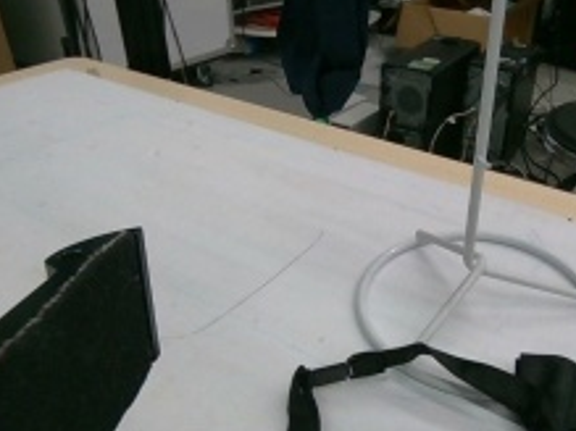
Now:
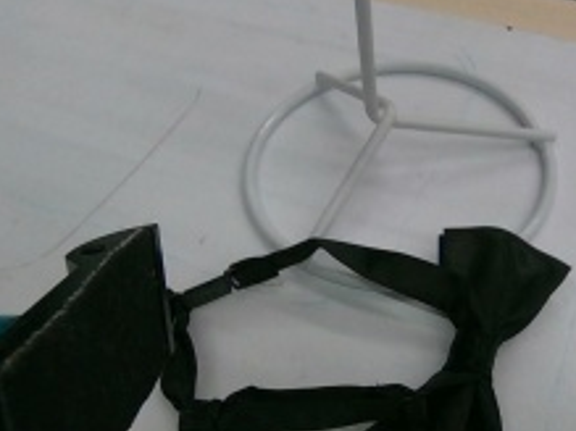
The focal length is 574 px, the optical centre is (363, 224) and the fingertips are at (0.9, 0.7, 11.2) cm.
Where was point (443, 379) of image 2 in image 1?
out of view
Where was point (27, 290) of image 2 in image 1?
[181, 355]
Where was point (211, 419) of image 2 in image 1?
out of view
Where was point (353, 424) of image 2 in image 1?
out of view
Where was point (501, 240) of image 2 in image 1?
[567, 366]
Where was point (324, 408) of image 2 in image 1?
out of view
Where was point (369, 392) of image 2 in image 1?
out of view
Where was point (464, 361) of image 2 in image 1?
out of view
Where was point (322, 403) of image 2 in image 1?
out of view
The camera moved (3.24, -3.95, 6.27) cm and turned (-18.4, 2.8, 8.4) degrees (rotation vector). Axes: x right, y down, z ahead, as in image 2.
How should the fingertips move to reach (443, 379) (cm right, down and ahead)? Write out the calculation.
Match in image 1: out of view, so can't triangulate
Depth ~ 17.4 cm
Right of the camera = (x - centre x) * depth / focal length = (443 - 363) * 17.4 / 574 = 2.4 cm
Down from the camera = (y - centre y) * depth / focal length = (379 - 224) * 17.4 / 574 = 4.7 cm
Offset = (right, down, depth) - fingertips = (2.4, 4.7, 17.4) - (0.9, 0.7, 11.2) = (1.5, 4.0, 6.2) cm
Between the fingers? no
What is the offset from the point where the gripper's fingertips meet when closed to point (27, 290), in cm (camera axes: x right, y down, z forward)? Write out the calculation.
Match in image 1: (181, 355)
Lens distortion: small
Corrected for the turn = (181, 355) rotated by (18.4, -2.8, -8.4) degrees = (163, 196)
Disparity in x = 163 - 27 = 136 px
Pixels from centre = 163 - 363 = -200 px
Depth = (focal length * move right - pixels from centre * move ahead) / disparity = (574 * 3.24 - (-200) * 6.27) / 136 = (1859.76 - (-1254)) / 136 = 3113.76 / 136 = 22.9 cm
Right of the camera = (x - centre x) * depth / focal length = (27 - 363) * 22.9 / 574 = -13.4 cm
Down from the camera = (y - centre y) * depth / focal length = (290 - 224) * 22.9 / 574 = 2.6 cm
Offset = (right, down, depth) - fingertips = (-13.4, 2.6, 22.9) - (0.9, 0.7, 11.2) = (-14.3, 1.9, 11.7) cm
Between the fingers? no
